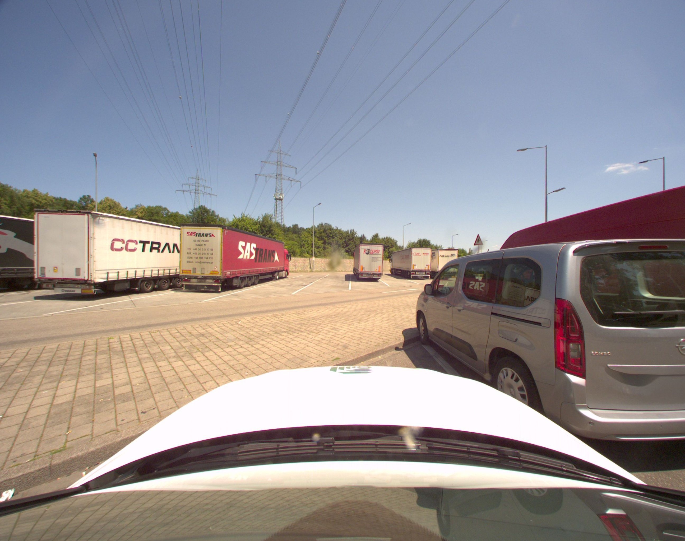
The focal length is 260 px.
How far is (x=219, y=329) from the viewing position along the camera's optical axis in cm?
589

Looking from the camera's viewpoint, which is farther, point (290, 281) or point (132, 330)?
point (290, 281)

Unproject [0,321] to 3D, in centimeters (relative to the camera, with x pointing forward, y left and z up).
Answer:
(764, 1034, -156)

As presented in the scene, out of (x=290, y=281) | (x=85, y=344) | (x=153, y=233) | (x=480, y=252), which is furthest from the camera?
(x=290, y=281)

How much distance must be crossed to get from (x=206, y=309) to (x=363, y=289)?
37.3 feet

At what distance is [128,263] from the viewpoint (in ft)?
43.6

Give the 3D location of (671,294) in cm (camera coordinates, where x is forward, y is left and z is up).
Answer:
(239, -303, -24)

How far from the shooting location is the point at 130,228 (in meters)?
13.4

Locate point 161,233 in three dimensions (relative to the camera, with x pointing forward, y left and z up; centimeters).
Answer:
(1553, 1125, 214)

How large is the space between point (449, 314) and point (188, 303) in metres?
11.7

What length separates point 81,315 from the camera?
28.7ft

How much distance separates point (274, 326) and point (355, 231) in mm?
57812

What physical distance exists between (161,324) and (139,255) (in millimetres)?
9725

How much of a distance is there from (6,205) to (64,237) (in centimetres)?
10886

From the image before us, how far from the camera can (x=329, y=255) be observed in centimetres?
5492

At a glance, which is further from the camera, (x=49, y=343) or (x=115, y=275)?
(x=115, y=275)

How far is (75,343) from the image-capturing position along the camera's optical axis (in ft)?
15.4

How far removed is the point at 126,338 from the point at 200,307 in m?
5.48

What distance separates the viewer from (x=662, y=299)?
212 cm

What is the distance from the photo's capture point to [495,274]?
9.26 ft

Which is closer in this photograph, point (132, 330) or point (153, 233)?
point (132, 330)

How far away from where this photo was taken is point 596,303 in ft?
7.07

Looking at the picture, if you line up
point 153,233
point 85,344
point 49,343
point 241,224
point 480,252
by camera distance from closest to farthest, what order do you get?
point 480,252, point 85,344, point 49,343, point 153,233, point 241,224
